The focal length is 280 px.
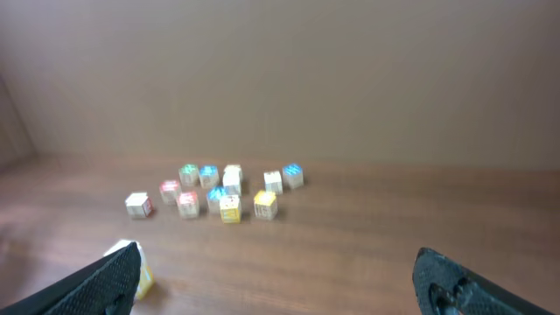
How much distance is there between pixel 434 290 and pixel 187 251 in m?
0.389

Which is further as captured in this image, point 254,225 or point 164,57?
point 164,57

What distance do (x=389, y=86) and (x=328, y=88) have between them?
0.118 meters

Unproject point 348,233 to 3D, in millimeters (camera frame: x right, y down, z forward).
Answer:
(105, 113, 419)

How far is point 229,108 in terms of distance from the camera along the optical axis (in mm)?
664

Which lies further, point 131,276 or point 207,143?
point 207,143

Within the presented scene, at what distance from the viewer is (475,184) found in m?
0.505

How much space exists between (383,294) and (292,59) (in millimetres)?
447

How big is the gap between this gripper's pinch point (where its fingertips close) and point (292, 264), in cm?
29.8

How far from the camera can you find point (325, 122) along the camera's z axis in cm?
61.5

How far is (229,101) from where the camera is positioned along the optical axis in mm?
658

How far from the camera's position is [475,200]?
462 mm

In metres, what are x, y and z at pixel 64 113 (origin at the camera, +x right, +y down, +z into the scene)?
(-0.618, -0.126, 0.815)

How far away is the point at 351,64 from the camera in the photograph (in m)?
0.551

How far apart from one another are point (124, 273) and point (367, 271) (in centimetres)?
32.7

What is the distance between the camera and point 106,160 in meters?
0.790

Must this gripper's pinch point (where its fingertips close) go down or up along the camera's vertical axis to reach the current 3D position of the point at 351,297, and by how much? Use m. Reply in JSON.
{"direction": "down", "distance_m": 0.124}

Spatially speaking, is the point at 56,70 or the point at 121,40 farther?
the point at 56,70

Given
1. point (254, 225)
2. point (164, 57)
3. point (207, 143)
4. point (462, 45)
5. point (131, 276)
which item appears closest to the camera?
point (131, 276)

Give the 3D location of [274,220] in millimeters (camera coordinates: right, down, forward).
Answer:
(-5, 104, 462)

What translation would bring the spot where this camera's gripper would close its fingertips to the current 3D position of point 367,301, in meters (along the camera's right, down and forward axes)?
(0.100, 0.126, 0.218)

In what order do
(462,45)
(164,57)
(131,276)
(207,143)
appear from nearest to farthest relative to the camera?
(131,276) < (462,45) < (164,57) < (207,143)

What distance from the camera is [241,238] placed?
430 millimetres

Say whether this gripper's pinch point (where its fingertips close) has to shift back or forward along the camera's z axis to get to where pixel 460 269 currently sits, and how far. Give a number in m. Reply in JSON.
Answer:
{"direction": "back", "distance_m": 0.020}

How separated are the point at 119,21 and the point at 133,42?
0.170ft

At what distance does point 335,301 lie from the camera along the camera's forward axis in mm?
317

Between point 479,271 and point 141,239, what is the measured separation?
473 mm
